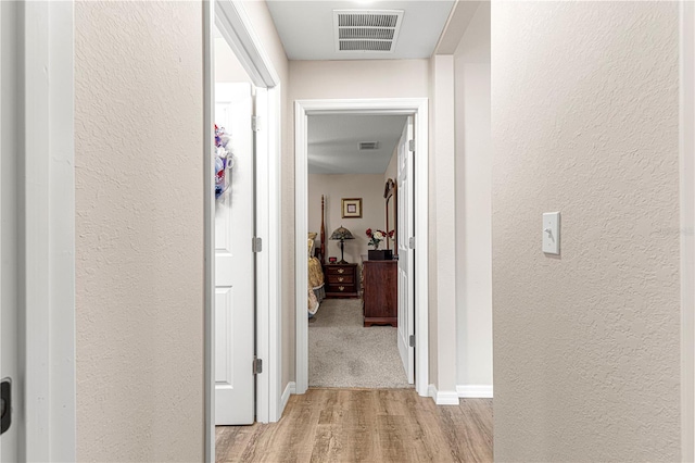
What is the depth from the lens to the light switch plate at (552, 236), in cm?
96.0
